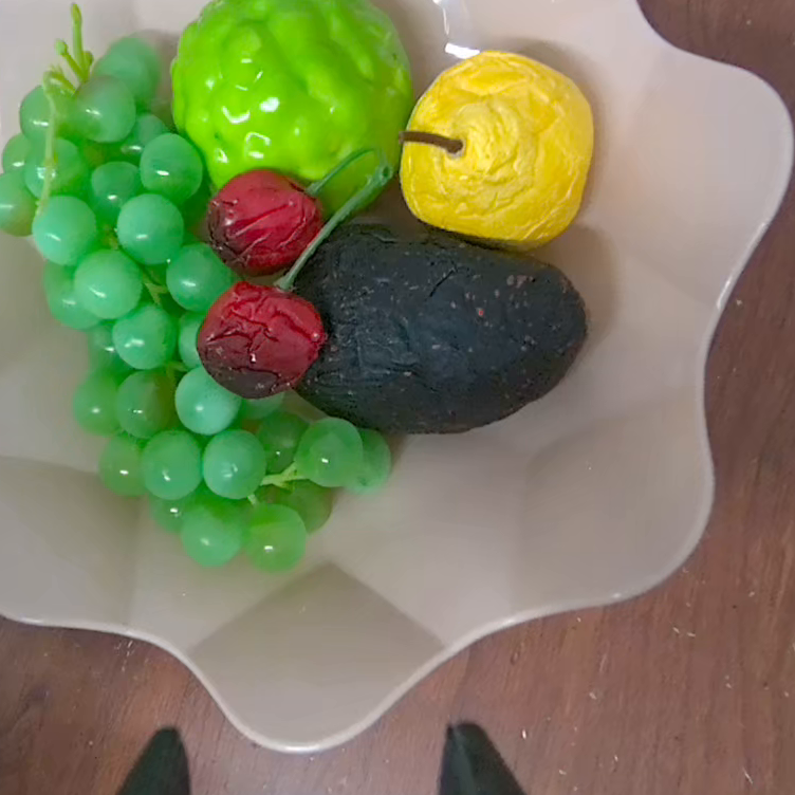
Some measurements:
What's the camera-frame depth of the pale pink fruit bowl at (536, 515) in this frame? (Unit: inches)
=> 7.5 in
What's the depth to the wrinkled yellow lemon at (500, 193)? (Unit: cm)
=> 18.8 cm
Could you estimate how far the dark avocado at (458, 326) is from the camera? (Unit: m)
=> 0.184 m
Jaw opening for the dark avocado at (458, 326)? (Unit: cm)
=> 6.7 cm
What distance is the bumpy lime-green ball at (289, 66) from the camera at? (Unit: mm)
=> 191 mm
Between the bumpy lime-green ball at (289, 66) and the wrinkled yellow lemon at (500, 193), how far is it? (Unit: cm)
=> 6.5 cm
